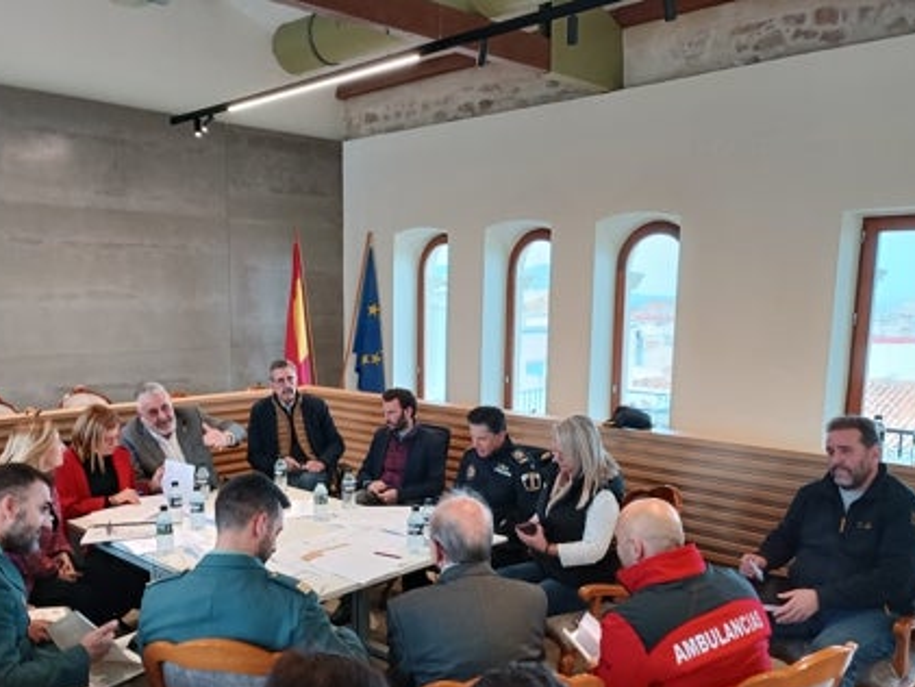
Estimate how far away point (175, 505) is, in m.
3.48
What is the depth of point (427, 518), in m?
3.24
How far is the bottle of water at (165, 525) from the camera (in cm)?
304.7
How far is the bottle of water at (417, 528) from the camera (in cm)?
315.6
